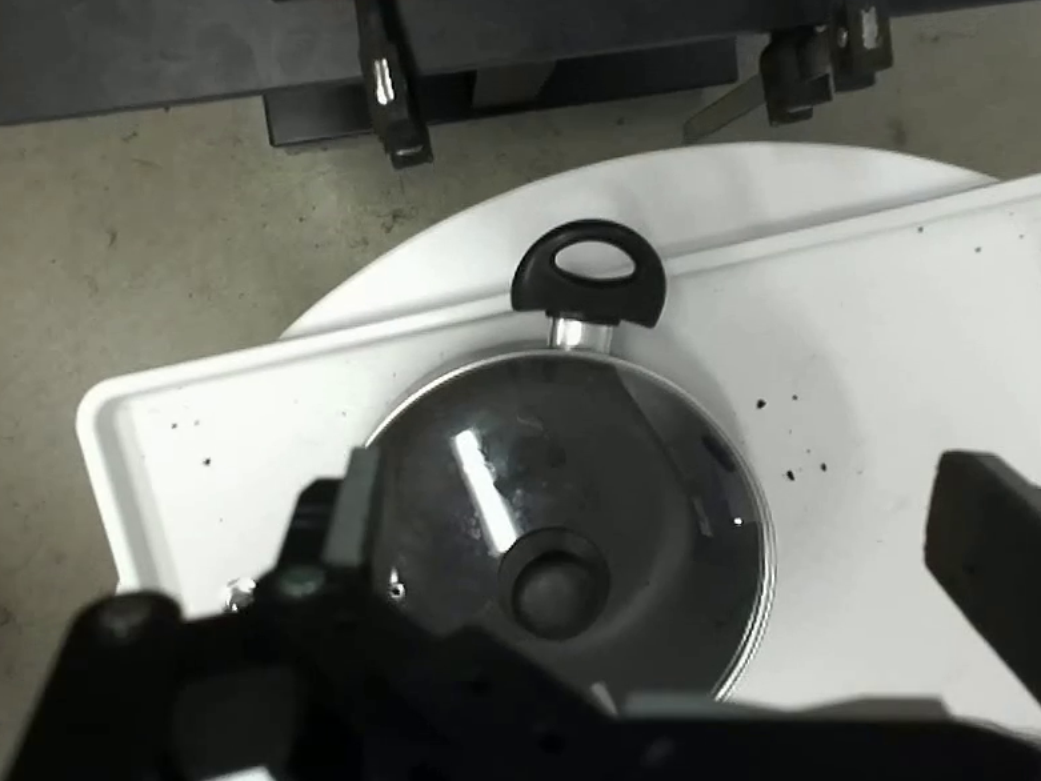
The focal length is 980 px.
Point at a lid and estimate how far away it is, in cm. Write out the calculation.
Location: (580, 451)
Opposite edges: (374, 435), (767, 588)
Apparent size = √((767 − 374)² + (588 − 435)²) = 422 px
Real size ≈ 23.8 cm
Depth = focal length × real size ÷ apparent size = 980 × 23.8 ÷ 422 = 55.3 cm
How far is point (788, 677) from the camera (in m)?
0.66
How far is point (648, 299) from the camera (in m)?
0.54
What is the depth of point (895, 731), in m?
0.10
